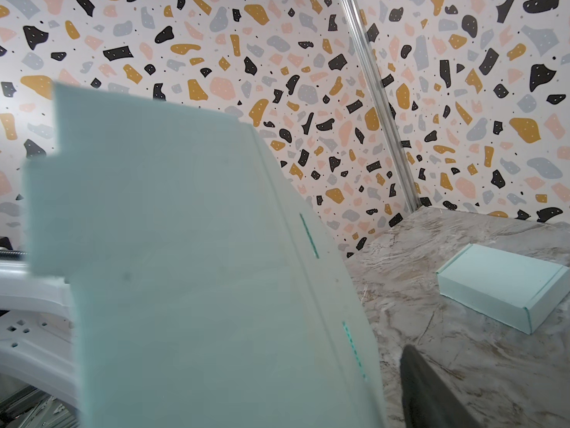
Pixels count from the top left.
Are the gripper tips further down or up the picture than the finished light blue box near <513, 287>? down
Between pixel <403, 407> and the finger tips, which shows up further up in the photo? the finger tips
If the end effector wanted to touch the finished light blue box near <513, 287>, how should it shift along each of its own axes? 28.6 centimetres right, 17.7 centimetres down and 22.9 centimetres forward
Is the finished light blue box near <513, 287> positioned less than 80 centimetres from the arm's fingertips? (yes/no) yes
